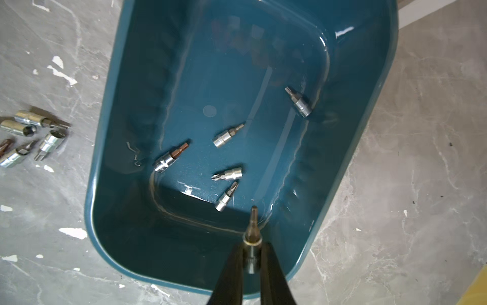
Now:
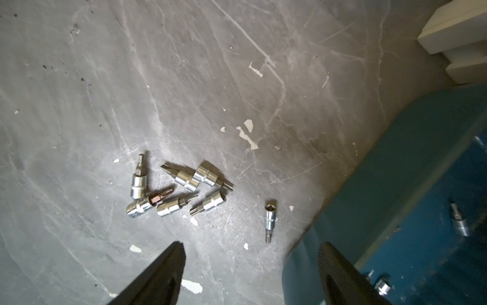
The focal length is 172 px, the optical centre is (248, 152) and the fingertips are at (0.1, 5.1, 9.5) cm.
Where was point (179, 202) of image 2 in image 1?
[19, 151]
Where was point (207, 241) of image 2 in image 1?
[69, 185]
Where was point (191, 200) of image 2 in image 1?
[33, 147]
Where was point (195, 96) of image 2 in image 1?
out of view
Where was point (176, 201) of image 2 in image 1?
[13, 150]
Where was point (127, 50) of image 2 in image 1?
out of view
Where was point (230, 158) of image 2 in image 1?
[55, 99]
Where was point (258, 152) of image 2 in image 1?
[78, 86]
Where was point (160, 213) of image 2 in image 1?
[4, 164]
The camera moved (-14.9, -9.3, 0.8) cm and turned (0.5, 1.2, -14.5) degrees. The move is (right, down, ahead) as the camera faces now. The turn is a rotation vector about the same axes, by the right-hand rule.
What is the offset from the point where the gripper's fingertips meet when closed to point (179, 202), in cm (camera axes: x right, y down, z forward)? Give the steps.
Same point in image 1: (19, 151)
Lens distortion: small
With the camera's turn undone = (19, 151) rotated by (-0.5, -1.2, 14.5) degrees = (17, 93)
Shift in x = 17 - 179 = -162 px
Pixels from centre = 17 - 248 = -231 px
Depth = (focal length * move right - pixels from centre * move ahead) / shift = (172 * (-14.9) - (-231) * 0.8) / (-162) = (-2562.8 - (-184.8)) / (-162) = -2378 / (-162) = 14.7 cm
Right of the camera ~ -5.9 cm
Down from the camera ~ 4.0 cm
From the fingertips = (right, down, depth) - fingertips = (-5.9, 4.0, 14.7) - (0.1, 5.1, 9.5) = (-6.0, -1.1, 5.2) cm
Between the fingers? no
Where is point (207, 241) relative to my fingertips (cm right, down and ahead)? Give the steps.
Same point in image 1: (69, 185)
Lens distortion: small
With the camera's turn undone = (69, 185) rotated by (-0.5, -1.2, 14.5) degrees = (58, 140)
Shift in x = 58 - 207 = -149 px
Pixels from centre = 58 - 248 = -190 px
Depth = (focal length * move right - pixels from centre * move ahead) / shift = (172 * (-14.9) - (-190) * 0.8) / (-149) = (-2562.8 - (-152)) / (-149) = -2410.8 / (-149) = 16.2 cm
Right of the camera ~ -4.0 cm
Down from the camera ~ 7.8 cm
From the fingertips = (right, down, depth) - fingertips = (-4.0, 7.8, 16.2) - (0.1, 5.1, 9.5) = (-4.1, 2.7, 6.7) cm
Between the fingers? no
